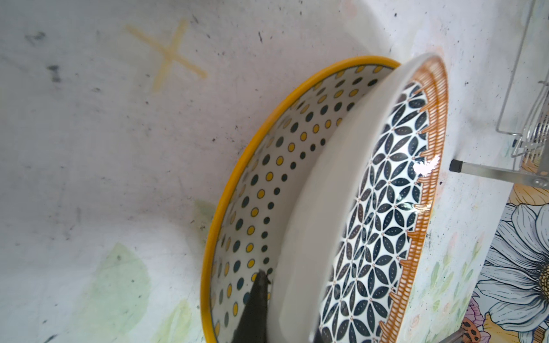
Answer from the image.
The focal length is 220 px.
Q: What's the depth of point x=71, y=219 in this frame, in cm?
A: Roughly 9.2 cm from the viewpoint.
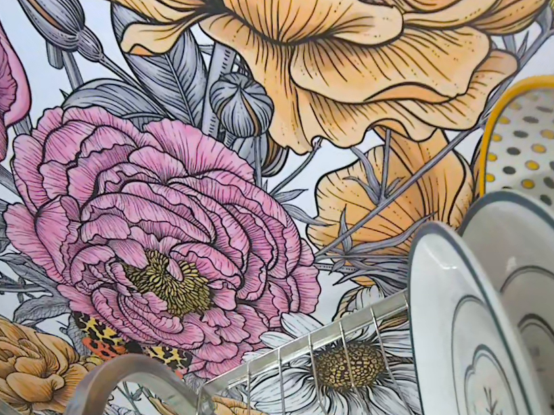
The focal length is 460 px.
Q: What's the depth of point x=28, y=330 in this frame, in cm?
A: Roughly 67.6 cm from the viewpoint.
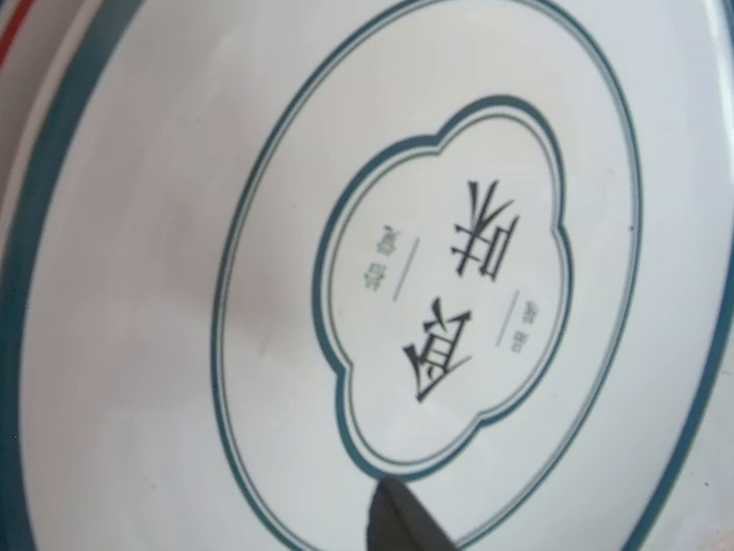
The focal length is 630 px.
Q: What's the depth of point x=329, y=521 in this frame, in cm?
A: Roughly 13.9 cm from the viewpoint.
